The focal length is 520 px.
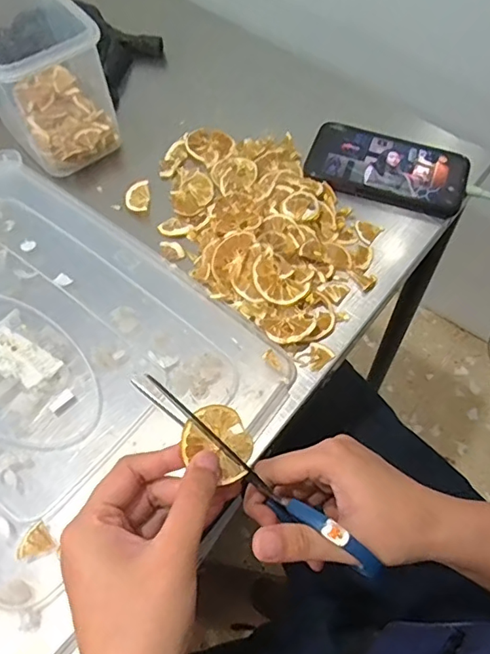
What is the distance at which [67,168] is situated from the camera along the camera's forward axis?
512mm

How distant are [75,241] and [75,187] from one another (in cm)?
7.7

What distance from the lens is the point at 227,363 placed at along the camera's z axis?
1.335ft

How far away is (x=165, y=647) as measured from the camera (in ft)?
0.77

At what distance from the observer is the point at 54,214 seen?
47.8 cm

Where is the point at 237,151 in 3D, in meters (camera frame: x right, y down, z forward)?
(-0.006, -0.171, 0.517)

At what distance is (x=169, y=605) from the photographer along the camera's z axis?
24.3cm

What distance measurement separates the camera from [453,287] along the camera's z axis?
3.656 ft

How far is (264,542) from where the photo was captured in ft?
0.88

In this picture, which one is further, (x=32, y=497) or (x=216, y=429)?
(x=32, y=497)

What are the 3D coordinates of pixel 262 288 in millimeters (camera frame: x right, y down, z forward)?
(15, -31, 422)

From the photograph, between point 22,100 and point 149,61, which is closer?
point 22,100

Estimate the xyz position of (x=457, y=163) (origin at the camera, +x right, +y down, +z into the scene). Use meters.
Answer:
(0.206, -0.157, 0.487)

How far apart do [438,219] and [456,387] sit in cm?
79.6

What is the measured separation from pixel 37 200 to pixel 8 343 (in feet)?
0.47

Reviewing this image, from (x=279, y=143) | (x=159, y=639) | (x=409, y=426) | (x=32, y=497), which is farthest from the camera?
(x=409, y=426)

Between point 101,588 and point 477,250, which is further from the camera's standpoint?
point 477,250

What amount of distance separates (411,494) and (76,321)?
282 millimetres

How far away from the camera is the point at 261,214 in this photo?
465 mm

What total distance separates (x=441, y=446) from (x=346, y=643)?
0.77 metres

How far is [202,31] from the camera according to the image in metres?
0.61

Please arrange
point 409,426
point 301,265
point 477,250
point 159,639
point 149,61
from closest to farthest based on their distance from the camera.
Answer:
point 159,639 < point 301,265 < point 149,61 < point 477,250 < point 409,426

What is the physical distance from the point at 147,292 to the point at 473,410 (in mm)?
938
